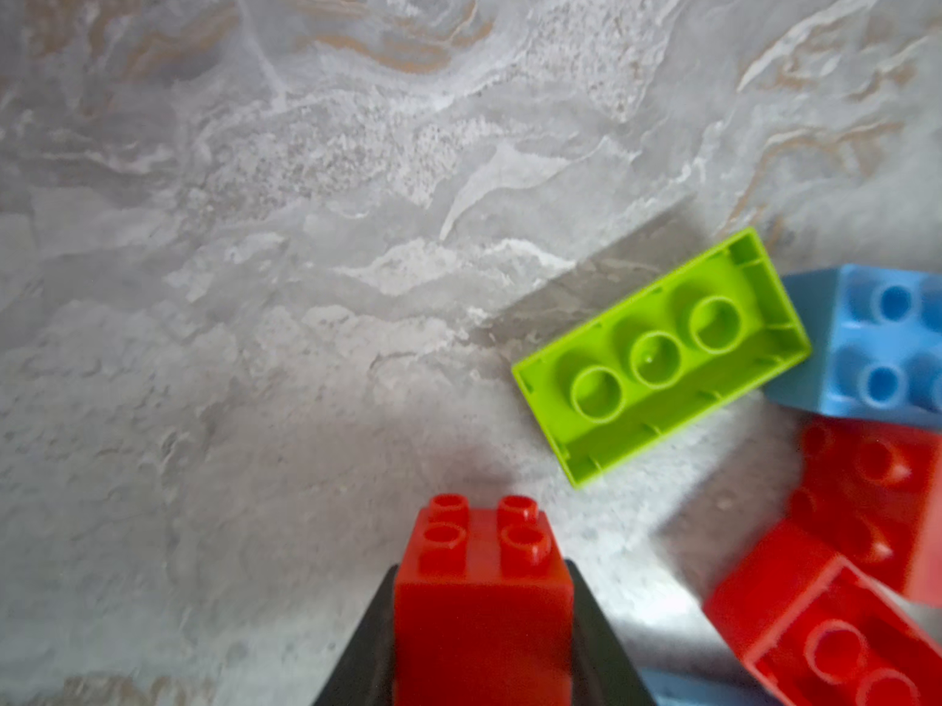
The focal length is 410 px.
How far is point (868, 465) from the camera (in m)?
0.089
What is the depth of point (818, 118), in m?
0.106
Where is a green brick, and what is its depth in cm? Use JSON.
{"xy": [707, 332], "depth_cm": 10.1}
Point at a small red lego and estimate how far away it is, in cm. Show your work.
Position in the image: (481, 583)
Endpoints: (393, 600), (573, 600)
Span in the image = 573 − 393 = 180 px
True span ≈ 3.2 cm
Depth = focal length × true span / span in the image = 410 × 3.2 / 180 = 7.3 cm
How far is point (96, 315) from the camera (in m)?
0.112
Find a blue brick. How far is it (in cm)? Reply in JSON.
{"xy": [935, 350], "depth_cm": 9.0}
